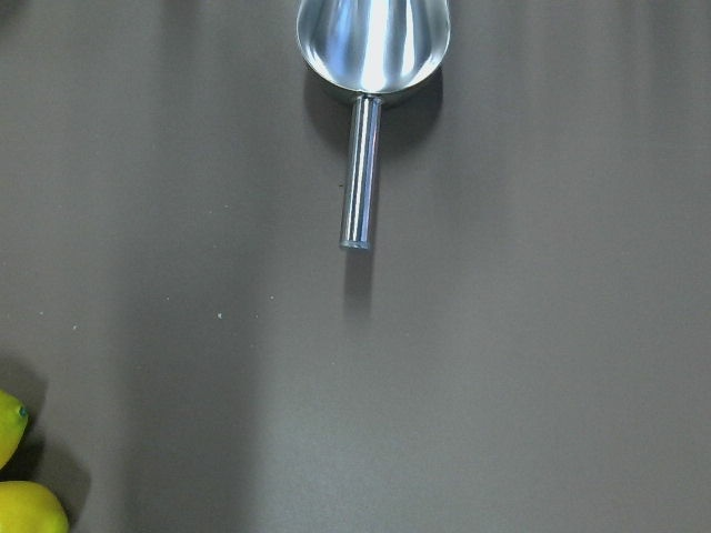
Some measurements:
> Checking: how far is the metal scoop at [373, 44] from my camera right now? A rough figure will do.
34 centimeters
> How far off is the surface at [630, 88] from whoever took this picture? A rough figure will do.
36 centimeters
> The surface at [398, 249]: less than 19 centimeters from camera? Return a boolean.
false
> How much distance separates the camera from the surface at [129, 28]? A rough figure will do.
36 centimeters
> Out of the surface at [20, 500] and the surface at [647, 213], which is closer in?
the surface at [20, 500]
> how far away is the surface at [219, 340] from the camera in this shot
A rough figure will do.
35 centimeters
